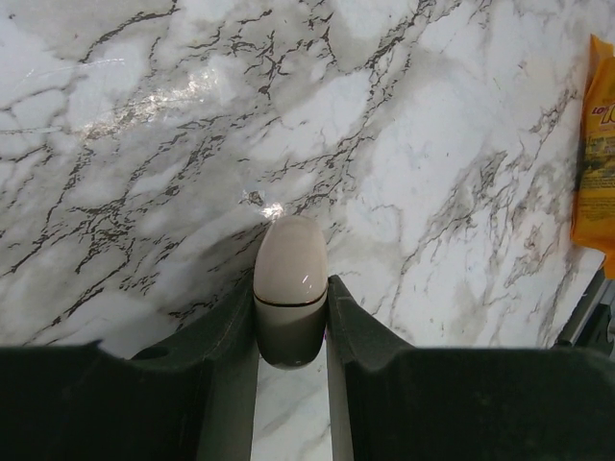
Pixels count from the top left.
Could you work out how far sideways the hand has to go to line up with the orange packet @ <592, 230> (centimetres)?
right: 26.8 centimetres
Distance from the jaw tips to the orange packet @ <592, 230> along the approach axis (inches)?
5.6 inches
